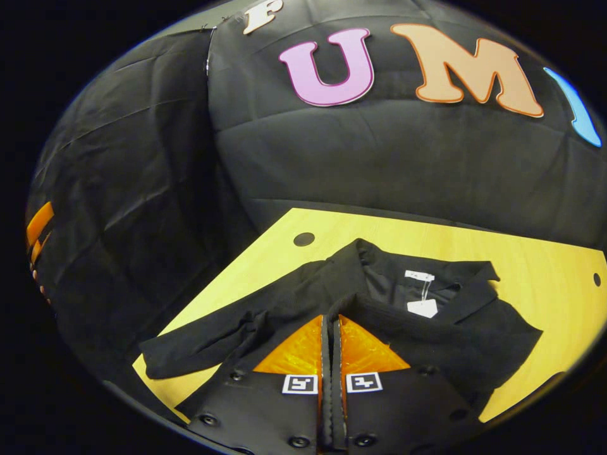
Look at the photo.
point (253, 213) ↔ the white tag at (422, 308) distance: 33.4 inches
closest between point (442, 109) and the white tag at (422, 308): The white tag at (422, 308)
point (164, 306) farther than point (474, 153) by: 10.5 inches
point (310, 227) vs point (242, 377) nearer camera: Point (242, 377)
camera-nearest of point (253, 213) and point (258, 311): Point (258, 311)
real distance point (242, 377) to point (442, 109): 23.3 inches
